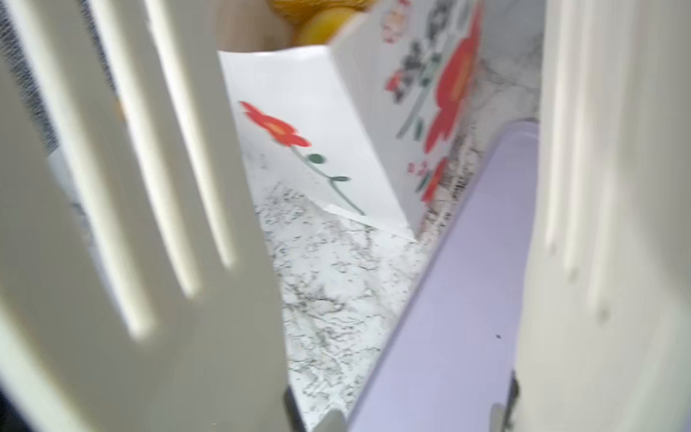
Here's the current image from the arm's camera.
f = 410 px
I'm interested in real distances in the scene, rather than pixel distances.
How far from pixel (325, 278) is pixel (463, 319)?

About 142 millimeters

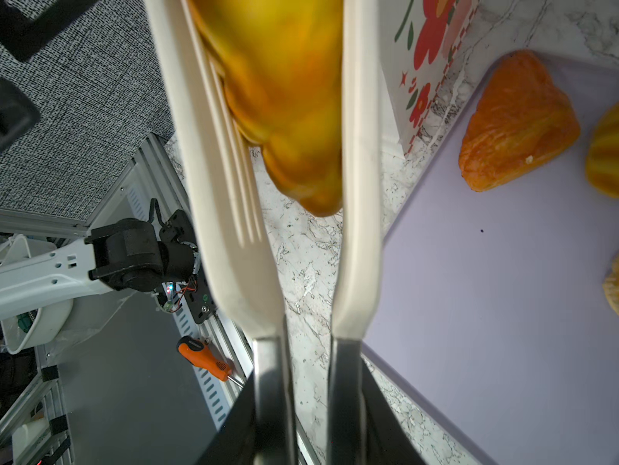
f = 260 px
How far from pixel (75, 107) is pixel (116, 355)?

About 454 millimeters

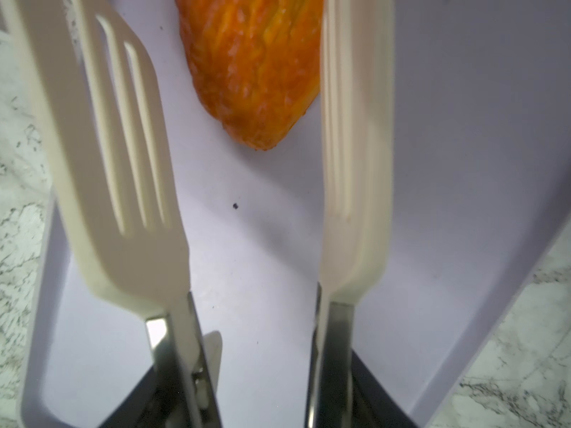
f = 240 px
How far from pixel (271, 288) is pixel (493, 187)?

About 144 millimeters

